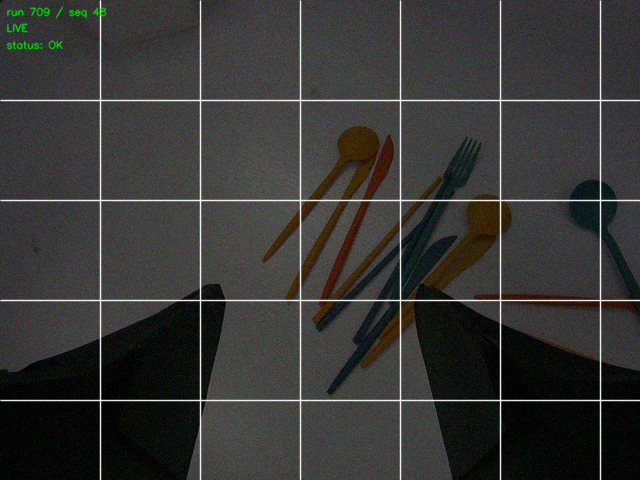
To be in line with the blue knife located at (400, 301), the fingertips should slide 76mm right.
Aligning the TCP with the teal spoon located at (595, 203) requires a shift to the right.
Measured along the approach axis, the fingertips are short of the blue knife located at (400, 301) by 112mm.
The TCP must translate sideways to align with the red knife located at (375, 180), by 57mm right.
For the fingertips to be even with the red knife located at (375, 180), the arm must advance 222mm.
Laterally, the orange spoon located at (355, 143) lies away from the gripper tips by 38mm right.
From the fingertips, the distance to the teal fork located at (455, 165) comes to 292mm.
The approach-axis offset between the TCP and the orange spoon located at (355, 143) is 257mm.
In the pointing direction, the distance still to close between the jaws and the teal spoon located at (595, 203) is 174mm.
